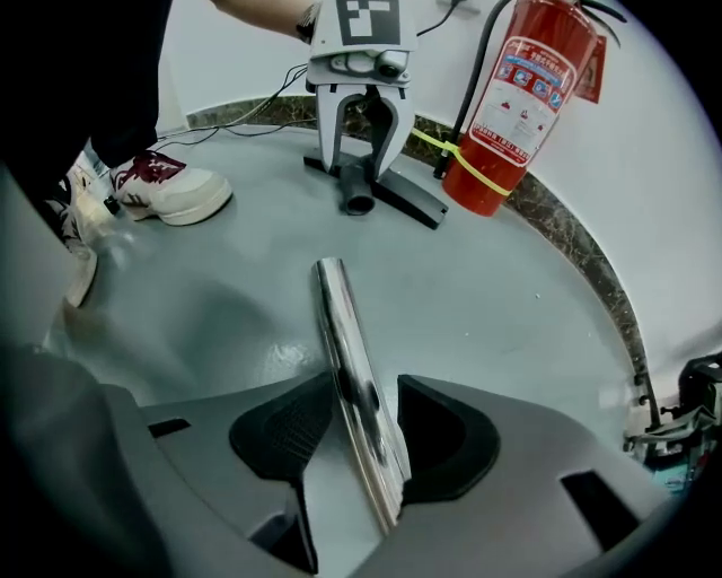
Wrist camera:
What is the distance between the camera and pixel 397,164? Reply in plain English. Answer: It's roughly 32.0 centimetres from the lens.
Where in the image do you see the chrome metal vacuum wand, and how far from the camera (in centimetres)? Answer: 335,317, 13.2 centimetres
